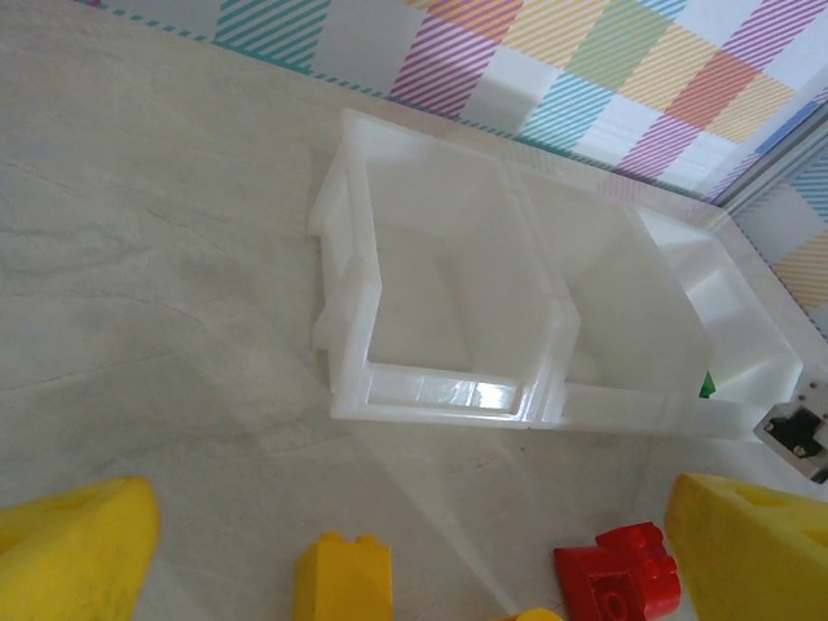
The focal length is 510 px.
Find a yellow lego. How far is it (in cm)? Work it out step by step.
Location: (343, 576)
Edge pixels: (296, 577), (391, 577)
Apparent size = 391 − 296 = 95 px
Real size ≈ 4.0 cm
Distance from the camera = focal length × real size ÷ apparent size = 510 × 4.0 ÷ 95 = 21.5 cm
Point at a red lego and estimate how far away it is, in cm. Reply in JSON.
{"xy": [622, 578], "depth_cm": 26.5}
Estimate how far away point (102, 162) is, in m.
0.302
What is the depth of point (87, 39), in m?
0.361
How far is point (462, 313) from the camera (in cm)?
35.9
